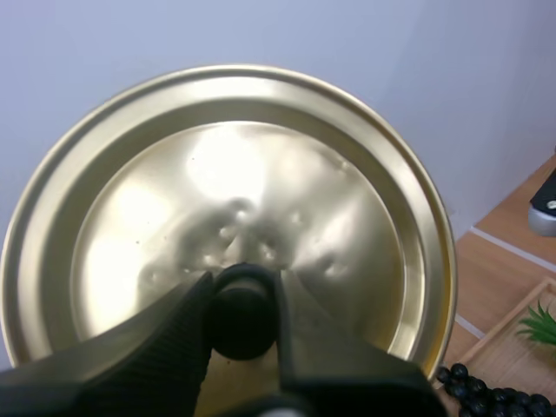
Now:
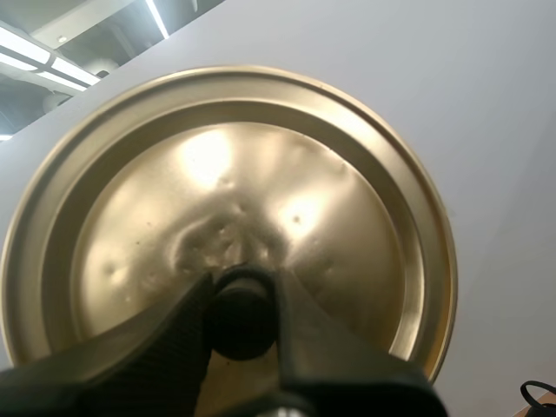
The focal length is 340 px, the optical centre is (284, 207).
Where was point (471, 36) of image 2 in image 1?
out of view
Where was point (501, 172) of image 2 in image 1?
[385, 41]
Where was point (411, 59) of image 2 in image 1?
out of view
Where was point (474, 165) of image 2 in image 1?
[355, 25]
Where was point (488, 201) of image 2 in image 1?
[367, 80]
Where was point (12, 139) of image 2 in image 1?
out of view
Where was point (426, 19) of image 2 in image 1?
out of view
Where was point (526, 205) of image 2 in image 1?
[406, 90]
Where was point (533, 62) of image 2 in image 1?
out of view
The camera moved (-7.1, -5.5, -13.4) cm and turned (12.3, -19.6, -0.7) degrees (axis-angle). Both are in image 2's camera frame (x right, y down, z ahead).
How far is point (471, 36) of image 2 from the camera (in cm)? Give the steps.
Same point in image 1: out of view, so can't triangulate
Estimated depth ≈ 43.8 cm
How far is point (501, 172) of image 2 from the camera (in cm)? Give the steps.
Same point in image 1: (385, 41)
Lens distortion: small
Corrected for the turn = (385, 41) rotated by (-12.3, 19.6, 0.7) degrees = (518, 106)
Shift in y = 106 - 172 = -66 px
Pixels from centre = 106 - 207 = -101 px
Depth = (focal length × move down - pixels from centre × move ahead) / shift = (340 × (-5.5) - (-101) × (-13.4)) / (-66) = (-1870 - 1353.4) / (-66) = -3223.4 / (-66) = 48.8 cm
